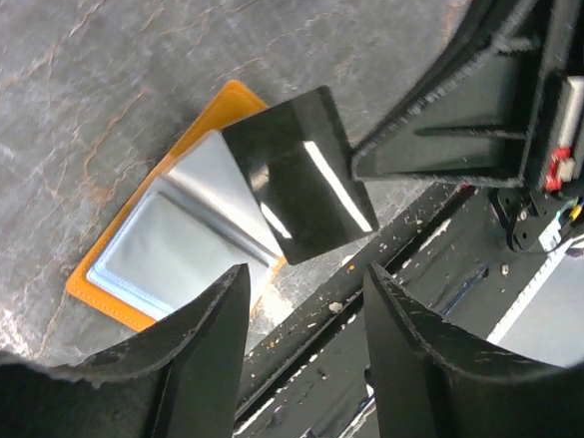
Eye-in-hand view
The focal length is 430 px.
[request] Work out which of the spot at column 91, row 148 and the spot at column 529, row 246 is closer to the camera. Answer in a sentence.
[reply] The spot at column 91, row 148 is closer.
[request] What depth would a depth sensor at the camera report for the spot at column 500, row 237? A rough figure will do. Answer in a sentence.
[reply] That's 394 mm.
[request] Find the real distance, not the image one, between the spot at column 489, row 37 and the spot at column 198, row 84. A rough figure will do. Answer in a sentence.
[reply] The distance is about 176 mm.
[request] Which of these two is further from the camera: the spot at column 563, row 220, the spot at column 361, row 319? Tell me briefly.
[reply] the spot at column 563, row 220
